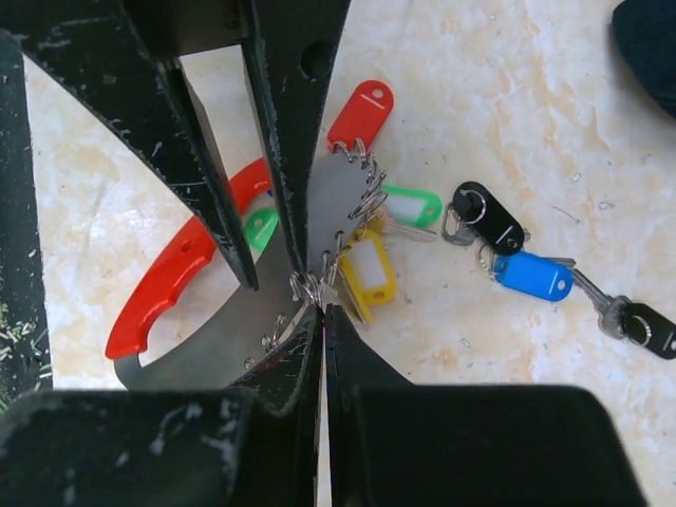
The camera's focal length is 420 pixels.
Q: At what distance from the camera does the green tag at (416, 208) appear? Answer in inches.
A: Approx. 8.6 inches.
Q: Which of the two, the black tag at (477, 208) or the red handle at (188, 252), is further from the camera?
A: The black tag.
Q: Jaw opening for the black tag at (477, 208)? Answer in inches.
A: Approx. 0.8 inches.
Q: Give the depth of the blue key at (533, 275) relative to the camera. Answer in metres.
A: Approx. 0.232 metres.
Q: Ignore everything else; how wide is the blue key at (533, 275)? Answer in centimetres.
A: Approx. 2.1 centimetres.
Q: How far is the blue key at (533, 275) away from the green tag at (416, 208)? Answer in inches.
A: Approx. 3.1 inches.
